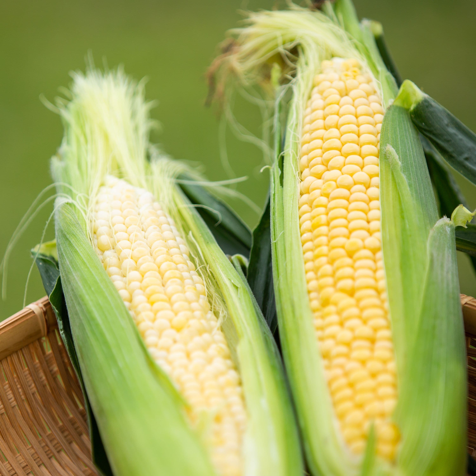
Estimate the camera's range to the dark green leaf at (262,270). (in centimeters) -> Roughly 32.6 cm
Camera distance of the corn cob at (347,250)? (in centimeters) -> Roughly 26.3 cm
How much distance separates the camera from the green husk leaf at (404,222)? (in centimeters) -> Roughly 26.4 cm
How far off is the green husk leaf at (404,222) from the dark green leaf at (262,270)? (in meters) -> Roughly 0.086 m
